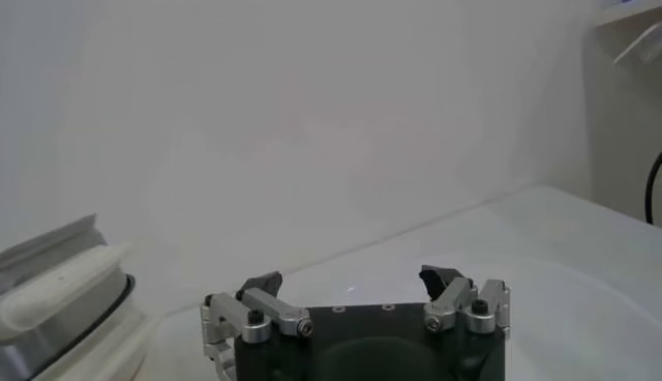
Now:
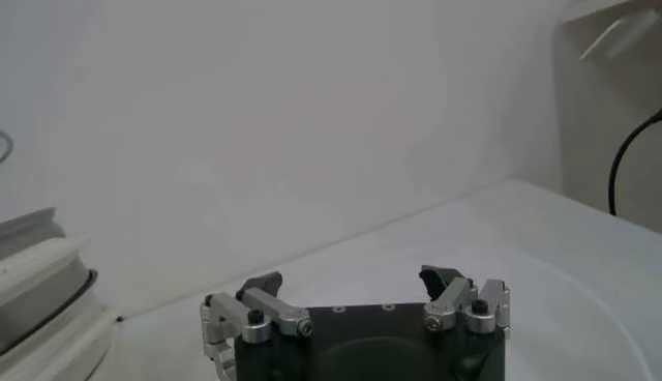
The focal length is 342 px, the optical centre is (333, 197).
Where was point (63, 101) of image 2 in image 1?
[96, 109]
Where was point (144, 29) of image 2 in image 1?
[175, 38]
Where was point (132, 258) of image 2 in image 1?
[159, 261]
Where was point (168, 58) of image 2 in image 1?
[197, 66]
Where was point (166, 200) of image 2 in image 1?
[192, 205]
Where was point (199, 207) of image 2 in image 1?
[225, 212]
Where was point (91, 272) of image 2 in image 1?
[129, 278]
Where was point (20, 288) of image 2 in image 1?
[74, 295]
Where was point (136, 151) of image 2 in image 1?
[164, 157]
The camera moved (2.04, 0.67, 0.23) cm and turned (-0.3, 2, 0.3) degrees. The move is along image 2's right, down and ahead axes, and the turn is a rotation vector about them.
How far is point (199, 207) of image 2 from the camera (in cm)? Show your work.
Match in image 1: (225, 212)
Lens distortion: small
Corrected for the turn = (225, 212) rotated by (0.3, -2, -0.3) degrees = (212, 211)
Disparity in x = 212 - 199 = 13 px
Pixels from centre = 212 - 333 = -121 px
Depth = (focal length × move right - pixels from centre × move ahead) / disparity = (342 × 2.04 - (-121) × 0.23) / 13 = (697.68 - (-27.83)) / 13 = 725.51 / 13 = 55.8 cm
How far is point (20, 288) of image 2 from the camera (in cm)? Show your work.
Match in image 1: (74, 295)
Lens distortion: small
Corrected for the turn = (74, 295) rotated by (0.3, -2, -0.3) degrees = (56, 297)
Disparity in x = 56 - 20 = 36 px
Pixels from centre = 56 - 333 = -277 px
Depth = (focal length × move right - pixels from centre × move ahead) / disparity = (342 × 2.04 - (-277) × 0.23) / 36 = (697.68 - (-63.71)) / 36 = 761.39 / 36 = 21.1 cm
